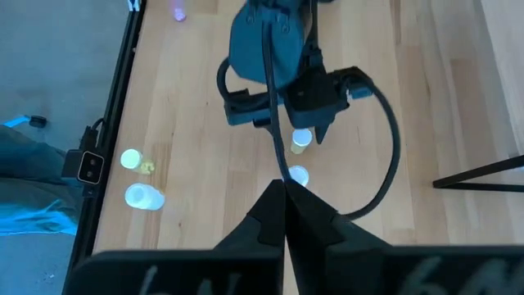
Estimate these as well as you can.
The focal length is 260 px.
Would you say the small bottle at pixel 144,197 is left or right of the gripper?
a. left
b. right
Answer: a
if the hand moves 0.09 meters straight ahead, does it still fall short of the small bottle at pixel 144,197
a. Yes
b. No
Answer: a
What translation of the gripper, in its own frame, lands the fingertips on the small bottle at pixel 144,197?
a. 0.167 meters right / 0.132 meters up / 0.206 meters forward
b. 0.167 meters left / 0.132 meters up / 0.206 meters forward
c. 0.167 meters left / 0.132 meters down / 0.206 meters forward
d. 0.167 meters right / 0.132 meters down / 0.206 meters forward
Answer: c
